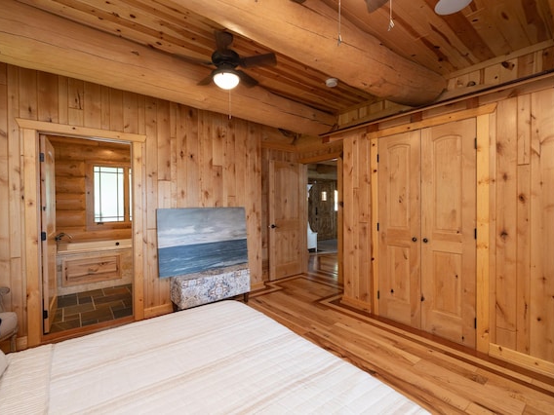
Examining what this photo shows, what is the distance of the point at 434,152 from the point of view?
275cm

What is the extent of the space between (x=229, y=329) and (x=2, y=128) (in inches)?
113

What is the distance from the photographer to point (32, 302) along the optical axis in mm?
2516

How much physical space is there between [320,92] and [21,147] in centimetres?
330

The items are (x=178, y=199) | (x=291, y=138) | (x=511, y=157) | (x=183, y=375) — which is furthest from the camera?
(x=291, y=138)

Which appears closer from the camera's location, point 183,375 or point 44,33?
point 183,375

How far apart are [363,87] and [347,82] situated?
0.18 meters

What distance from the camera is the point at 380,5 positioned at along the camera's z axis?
1.55 m

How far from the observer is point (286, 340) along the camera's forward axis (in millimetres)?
1463

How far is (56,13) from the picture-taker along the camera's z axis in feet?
6.19

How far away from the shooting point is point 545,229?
84.5 inches

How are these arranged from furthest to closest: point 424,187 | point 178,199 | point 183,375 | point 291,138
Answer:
point 291,138
point 178,199
point 424,187
point 183,375

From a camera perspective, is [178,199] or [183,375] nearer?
[183,375]

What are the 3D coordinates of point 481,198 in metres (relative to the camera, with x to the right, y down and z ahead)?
(1.88, -0.09, 2.46)

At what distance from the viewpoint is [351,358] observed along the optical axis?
2.30 metres

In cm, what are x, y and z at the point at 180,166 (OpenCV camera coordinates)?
(-129, -55, 345)

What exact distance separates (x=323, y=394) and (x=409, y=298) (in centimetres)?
233

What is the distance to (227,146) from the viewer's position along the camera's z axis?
3.90 m

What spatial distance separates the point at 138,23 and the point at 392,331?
3.72 metres

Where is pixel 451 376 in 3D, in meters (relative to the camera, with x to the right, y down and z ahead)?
(1.36, 1.33, 2.09)

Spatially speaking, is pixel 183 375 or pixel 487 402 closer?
pixel 183 375

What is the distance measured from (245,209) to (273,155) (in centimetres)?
130

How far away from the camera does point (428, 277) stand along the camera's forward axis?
2816mm
